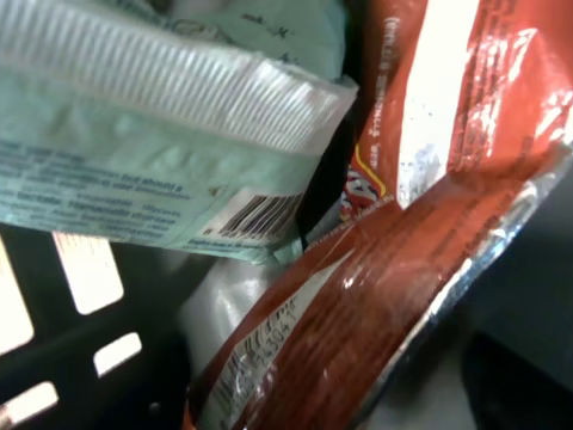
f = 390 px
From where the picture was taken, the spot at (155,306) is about 11.6 cm away.
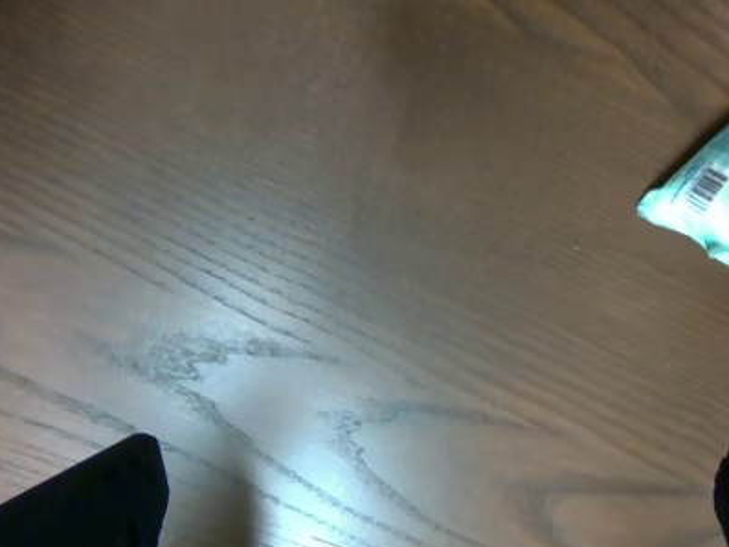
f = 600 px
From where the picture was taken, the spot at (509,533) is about 32.7 cm away.
